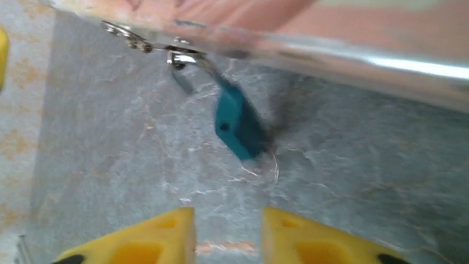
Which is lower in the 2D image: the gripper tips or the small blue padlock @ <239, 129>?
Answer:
The gripper tips are lower in the 2D image.
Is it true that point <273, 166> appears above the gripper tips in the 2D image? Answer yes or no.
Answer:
Yes.
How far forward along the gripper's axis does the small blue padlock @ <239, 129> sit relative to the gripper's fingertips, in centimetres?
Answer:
The small blue padlock @ <239, 129>: 4.1 centimetres.
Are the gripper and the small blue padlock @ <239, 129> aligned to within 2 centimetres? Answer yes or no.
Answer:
Yes
